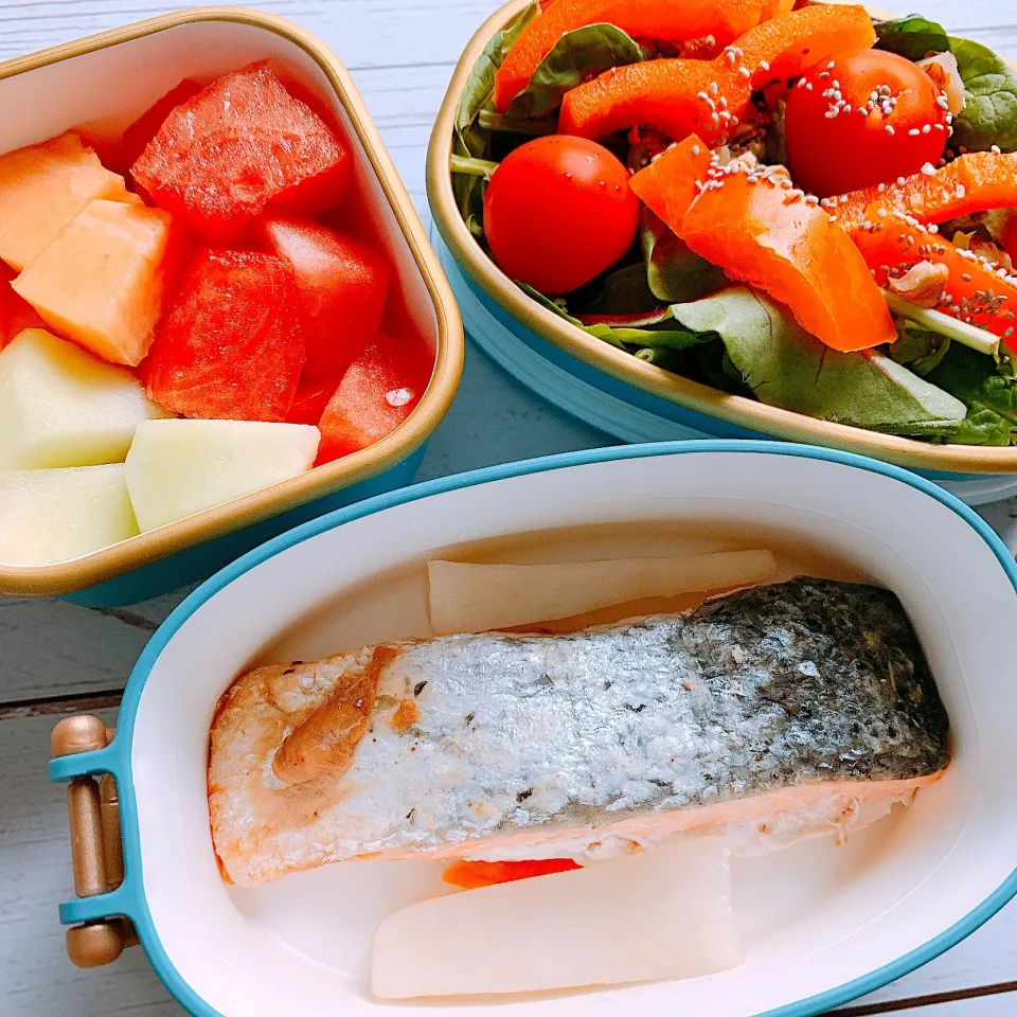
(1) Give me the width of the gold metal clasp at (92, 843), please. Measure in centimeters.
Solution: Approx. 0.8cm
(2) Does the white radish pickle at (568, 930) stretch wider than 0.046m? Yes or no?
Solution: No
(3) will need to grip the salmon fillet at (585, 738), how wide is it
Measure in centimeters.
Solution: Approx. 3.8cm
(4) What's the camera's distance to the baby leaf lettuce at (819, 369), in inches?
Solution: Approx. 10.4in
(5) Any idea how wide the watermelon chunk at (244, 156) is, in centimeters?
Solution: Approx. 2.7cm
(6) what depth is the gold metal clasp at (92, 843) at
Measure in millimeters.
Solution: Approx. 235mm
